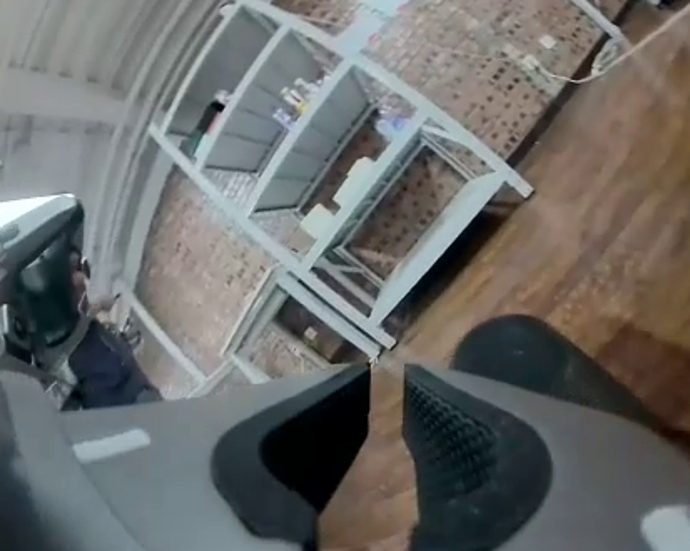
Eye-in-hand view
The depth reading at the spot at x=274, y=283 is 132 centimeters.
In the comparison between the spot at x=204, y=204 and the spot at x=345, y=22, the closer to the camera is the spot at x=345, y=22.
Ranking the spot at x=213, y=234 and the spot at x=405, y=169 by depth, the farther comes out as the spot at x=213, y=234.
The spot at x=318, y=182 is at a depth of 162 centimeters.
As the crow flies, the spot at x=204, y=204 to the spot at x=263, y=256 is 68 centimeters.
